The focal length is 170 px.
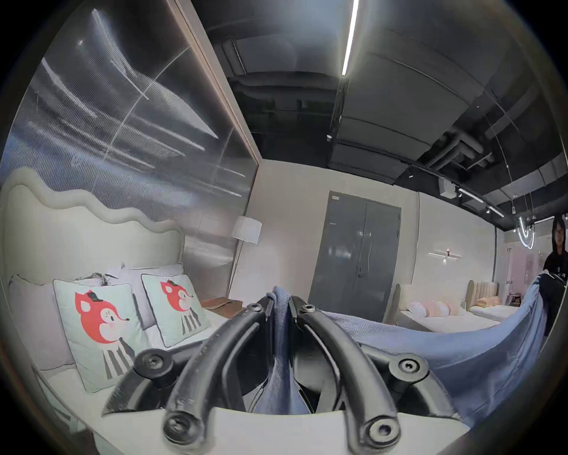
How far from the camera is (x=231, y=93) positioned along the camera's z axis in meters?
1.49

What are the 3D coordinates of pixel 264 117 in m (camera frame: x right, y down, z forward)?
(-0.413, -2.317, 3.040)

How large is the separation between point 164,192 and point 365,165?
9.314 feet

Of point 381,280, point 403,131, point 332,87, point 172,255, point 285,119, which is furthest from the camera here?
point 285,119

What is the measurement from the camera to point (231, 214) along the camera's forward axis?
2.37 meters

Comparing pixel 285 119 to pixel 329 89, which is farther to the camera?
pixel 285 119

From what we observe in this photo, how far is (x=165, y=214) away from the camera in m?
1.12

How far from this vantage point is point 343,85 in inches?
47.19

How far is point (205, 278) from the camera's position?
74.16 inches

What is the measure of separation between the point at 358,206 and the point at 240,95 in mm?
2984

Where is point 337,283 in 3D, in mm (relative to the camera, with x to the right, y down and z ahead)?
(881, 938, 2597)

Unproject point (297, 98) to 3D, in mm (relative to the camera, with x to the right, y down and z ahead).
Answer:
(214, -2139, 2252)

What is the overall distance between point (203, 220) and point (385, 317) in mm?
3263

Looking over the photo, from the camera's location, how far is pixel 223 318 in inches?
44.30

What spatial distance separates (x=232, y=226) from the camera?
248.5 cm

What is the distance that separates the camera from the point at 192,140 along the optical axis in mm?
1238

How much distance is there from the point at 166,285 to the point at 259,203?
230.3 centimetres

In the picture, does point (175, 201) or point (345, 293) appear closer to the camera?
point (175, 201)

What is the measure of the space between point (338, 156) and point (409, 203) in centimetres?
171.4

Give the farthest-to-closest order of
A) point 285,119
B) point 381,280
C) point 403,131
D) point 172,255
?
point 285,119 > point 381,280 > point 403,131 > point 172,255

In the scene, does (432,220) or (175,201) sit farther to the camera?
(432,220)

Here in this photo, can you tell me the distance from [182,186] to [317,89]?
90.95 inches

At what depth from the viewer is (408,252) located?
2.53m
